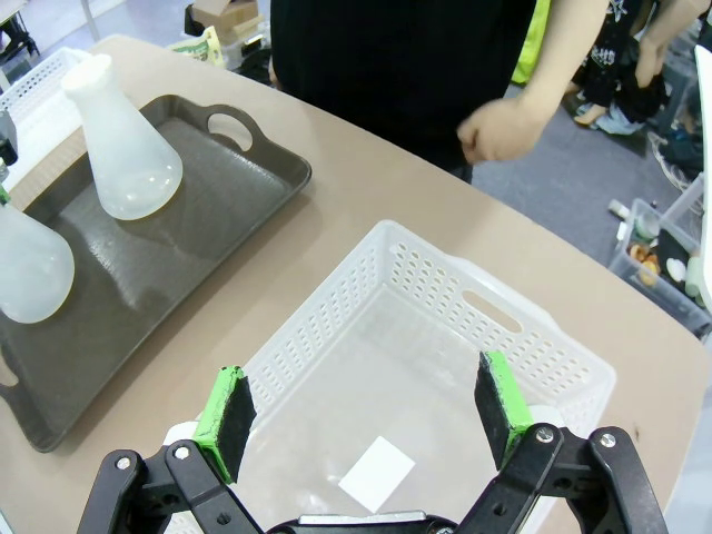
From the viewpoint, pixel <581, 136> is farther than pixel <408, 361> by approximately 1.4 meters.
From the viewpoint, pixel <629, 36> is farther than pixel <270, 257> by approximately 1.0 meters.
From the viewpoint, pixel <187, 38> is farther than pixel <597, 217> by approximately 0.8 meters.
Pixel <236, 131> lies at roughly 0.4 meters from the camera.
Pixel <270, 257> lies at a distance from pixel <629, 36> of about 2.1 meters.
